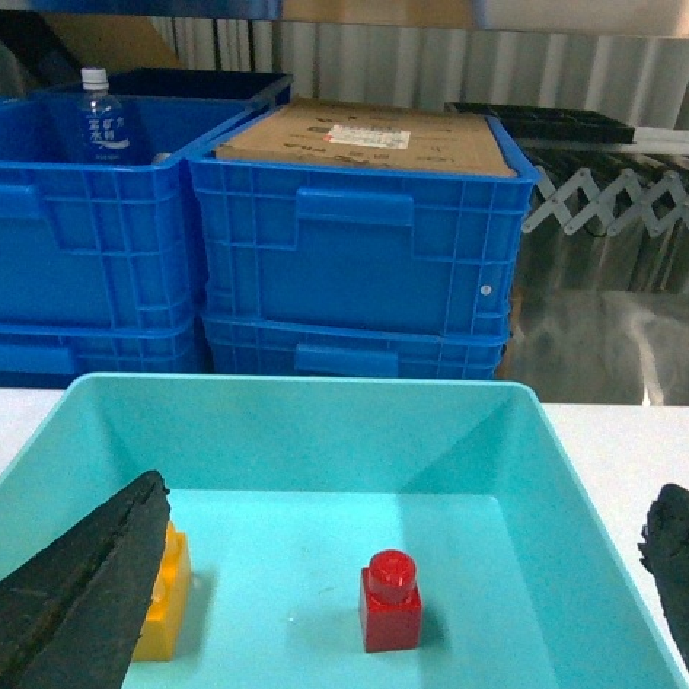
Direction to move the gripper sideways, toward the blue box near x=302, y=423: left.
Vertical direction of the blue box near x=302, y=423 from the red block near x=391, y=600 in the frame: up
